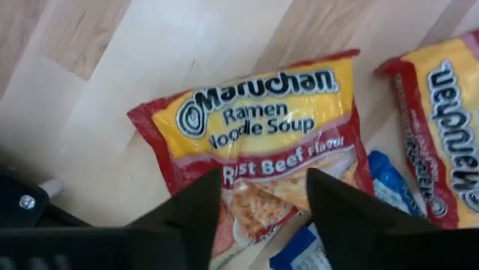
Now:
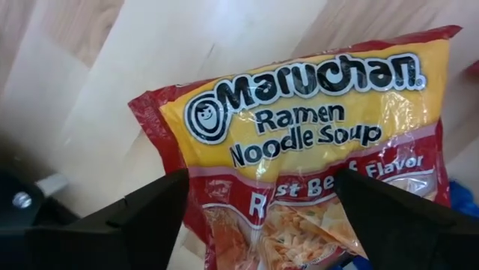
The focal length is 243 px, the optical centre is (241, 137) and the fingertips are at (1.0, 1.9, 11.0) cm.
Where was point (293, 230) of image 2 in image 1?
[255, 197]
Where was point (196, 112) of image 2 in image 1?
[186, 116]
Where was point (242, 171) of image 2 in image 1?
[216, 153]
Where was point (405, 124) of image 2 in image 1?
[329, 116]
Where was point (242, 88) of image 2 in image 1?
[213, 95]
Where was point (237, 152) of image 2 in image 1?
[212, 140]
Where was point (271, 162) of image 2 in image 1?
[235, 144]
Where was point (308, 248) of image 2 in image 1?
[269, 209]
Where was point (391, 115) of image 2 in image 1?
[319, 109]
